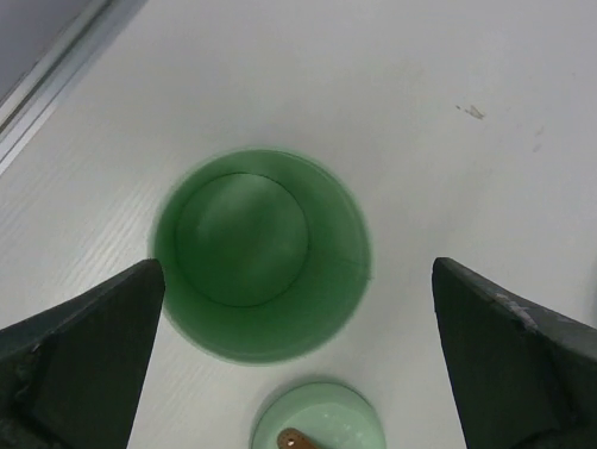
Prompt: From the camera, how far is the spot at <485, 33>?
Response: around 40.3 centimetres

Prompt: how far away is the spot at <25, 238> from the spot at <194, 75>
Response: around 17.4 centimetres

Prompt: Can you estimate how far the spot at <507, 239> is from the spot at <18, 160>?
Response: around 40.1 centimetres

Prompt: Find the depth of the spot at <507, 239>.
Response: around 40.8 centimetres

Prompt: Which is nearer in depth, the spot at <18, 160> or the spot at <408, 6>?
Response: the spot at <18, 160>

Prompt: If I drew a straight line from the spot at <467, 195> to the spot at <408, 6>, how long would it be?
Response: around 17.1 centimetres

